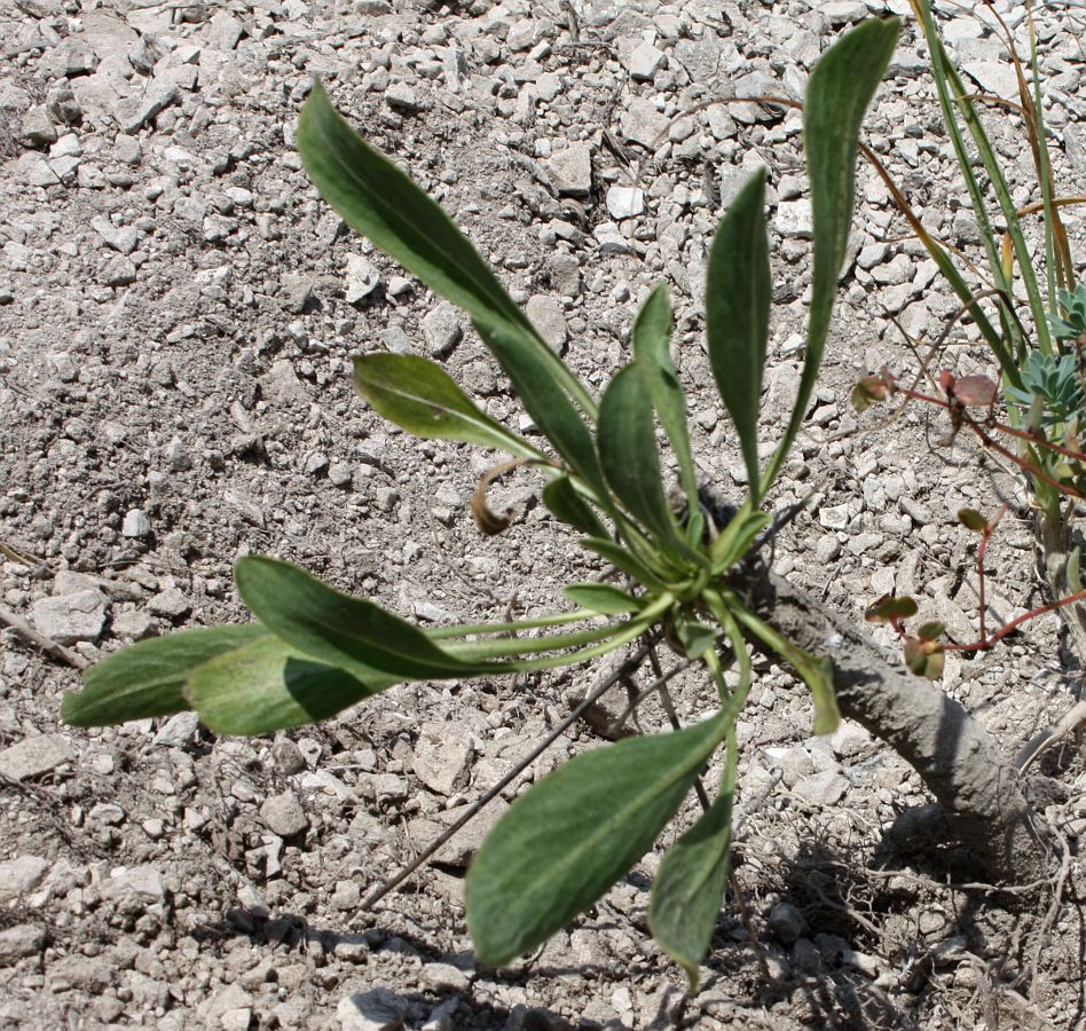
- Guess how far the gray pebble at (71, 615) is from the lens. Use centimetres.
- 45 cm
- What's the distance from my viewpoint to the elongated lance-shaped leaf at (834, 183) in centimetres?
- 38 cm
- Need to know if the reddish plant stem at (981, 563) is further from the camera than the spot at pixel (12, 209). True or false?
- false
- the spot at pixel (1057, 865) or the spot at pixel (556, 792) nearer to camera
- the spot at pixel (556, 792)
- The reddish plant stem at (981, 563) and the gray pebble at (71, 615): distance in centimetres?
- 23 cm
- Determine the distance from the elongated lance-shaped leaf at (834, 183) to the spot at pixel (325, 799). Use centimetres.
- 20 cm
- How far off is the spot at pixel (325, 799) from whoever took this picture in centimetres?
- 45 cm
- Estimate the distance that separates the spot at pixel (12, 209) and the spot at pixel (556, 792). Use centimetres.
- 31 cm
